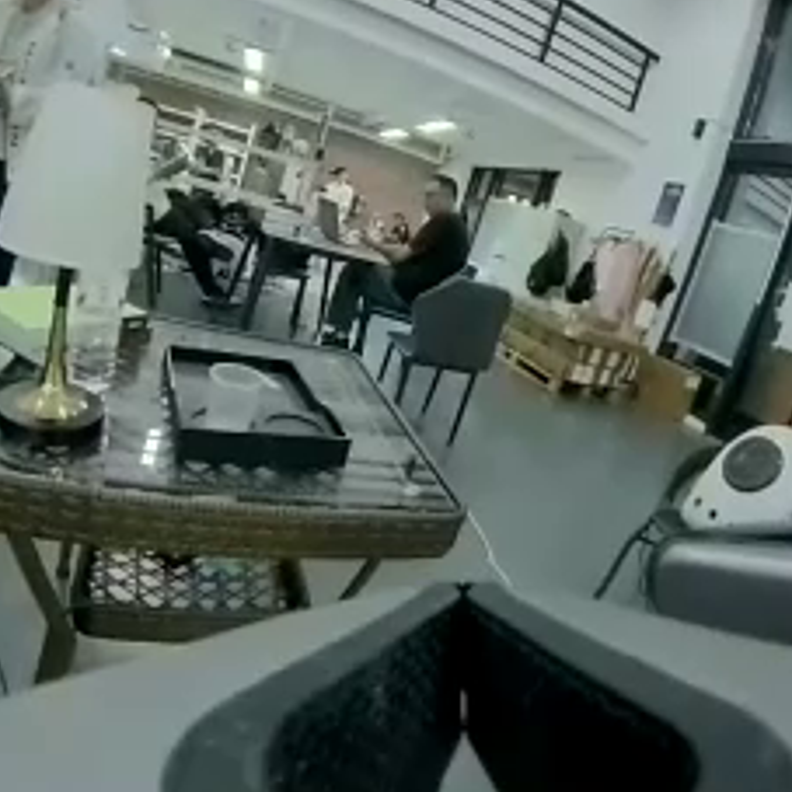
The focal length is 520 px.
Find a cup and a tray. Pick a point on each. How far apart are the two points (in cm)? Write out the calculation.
Cup: at (238, 389), depth ≈ 59.6 cm
Tray: at (301, 437), depth ≈ 64.6 cm
Gap across the image ≈ 9.1 cm
Depth gap = 64.6 - 59.6 = 5.0 cm
Total distance = sqrt(gap across the image^2 + depth gap^2) = sqrt(9.1^2 + 5.0^2) = 10.4 cm
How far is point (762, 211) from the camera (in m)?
4.278
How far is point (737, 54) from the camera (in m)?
4.353
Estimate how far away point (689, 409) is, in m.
4.516
